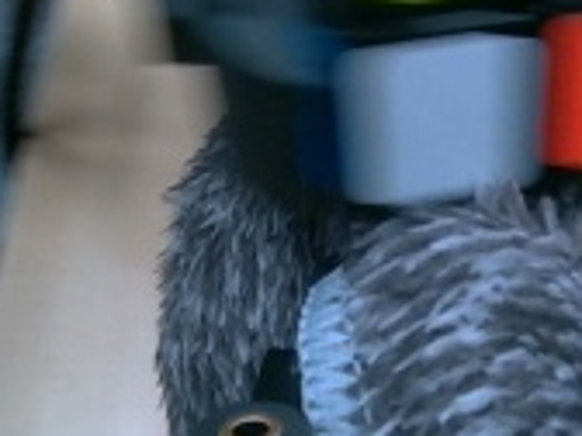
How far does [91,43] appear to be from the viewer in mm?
364

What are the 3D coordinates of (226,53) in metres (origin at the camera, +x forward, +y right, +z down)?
(0.077, -0.006, -0.016)

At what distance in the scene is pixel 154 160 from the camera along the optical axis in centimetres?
30.1

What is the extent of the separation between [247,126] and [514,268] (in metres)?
0.031

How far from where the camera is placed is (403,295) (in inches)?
2.91

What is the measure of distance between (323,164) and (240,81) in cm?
1.3

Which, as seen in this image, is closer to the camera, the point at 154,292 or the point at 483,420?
the point at 483,420

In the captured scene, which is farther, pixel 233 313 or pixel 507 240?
pixel 233 313

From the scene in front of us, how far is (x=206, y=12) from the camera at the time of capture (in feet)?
0.256

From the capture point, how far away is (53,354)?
0.778 ft

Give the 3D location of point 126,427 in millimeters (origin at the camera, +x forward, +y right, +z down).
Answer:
(217, -45, 59)

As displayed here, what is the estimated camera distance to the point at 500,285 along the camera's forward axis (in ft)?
0.228

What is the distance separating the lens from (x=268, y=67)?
7.2 centimetres

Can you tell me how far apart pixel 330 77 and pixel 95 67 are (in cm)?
30.1

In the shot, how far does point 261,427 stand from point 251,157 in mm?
29

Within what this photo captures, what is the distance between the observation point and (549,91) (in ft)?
0.228

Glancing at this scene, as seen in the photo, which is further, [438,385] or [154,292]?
[154,292]
